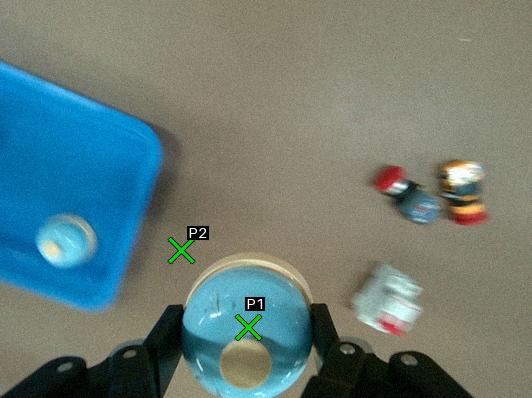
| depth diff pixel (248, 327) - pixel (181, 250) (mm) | -310 |
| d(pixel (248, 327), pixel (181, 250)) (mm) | 329 |
